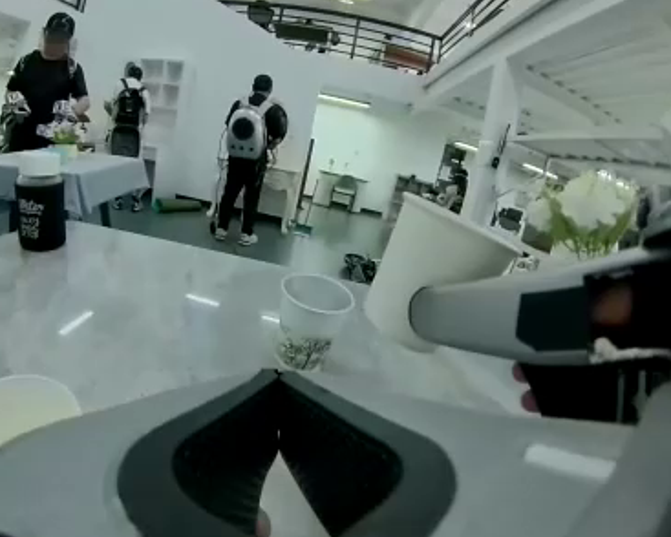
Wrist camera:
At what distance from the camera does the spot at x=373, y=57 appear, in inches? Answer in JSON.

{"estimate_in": 167.9}

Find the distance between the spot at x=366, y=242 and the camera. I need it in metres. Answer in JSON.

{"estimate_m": 3.908}

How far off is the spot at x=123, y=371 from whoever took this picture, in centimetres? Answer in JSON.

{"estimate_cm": 20.1}

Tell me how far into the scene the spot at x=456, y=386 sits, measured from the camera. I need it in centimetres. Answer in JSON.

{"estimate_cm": 33.2}

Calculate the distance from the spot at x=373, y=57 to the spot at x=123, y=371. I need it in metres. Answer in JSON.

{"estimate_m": 5.730}

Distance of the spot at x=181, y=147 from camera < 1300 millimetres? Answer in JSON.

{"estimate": false}

